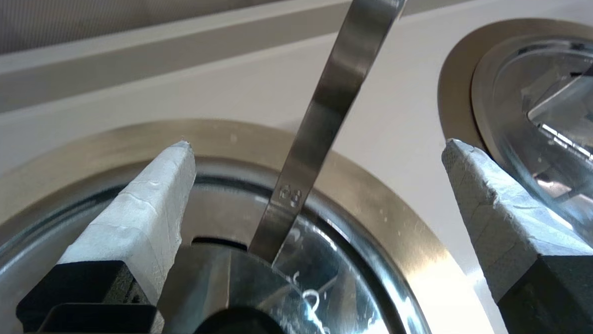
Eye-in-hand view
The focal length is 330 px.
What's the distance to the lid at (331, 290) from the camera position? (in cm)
16.6cm
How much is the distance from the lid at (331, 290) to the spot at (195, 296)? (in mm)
68mm
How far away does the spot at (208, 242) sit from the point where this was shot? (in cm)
17.6cm
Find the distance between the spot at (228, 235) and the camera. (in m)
0.174m
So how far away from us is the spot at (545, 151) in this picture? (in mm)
243mm
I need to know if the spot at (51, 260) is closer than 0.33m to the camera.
Yes
